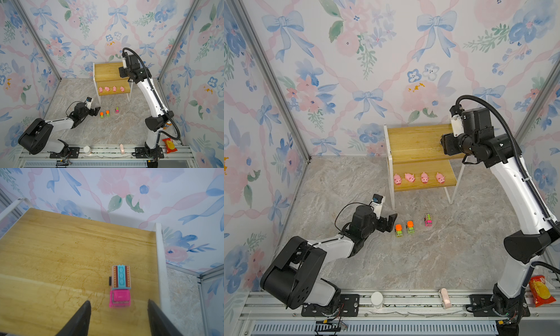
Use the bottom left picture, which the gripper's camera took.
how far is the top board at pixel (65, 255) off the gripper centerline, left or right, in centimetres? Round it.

Left 9 centimetres.

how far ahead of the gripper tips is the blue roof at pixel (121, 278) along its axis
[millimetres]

33 millimetres.

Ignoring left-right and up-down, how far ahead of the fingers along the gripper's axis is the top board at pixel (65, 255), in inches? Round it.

3 inches.

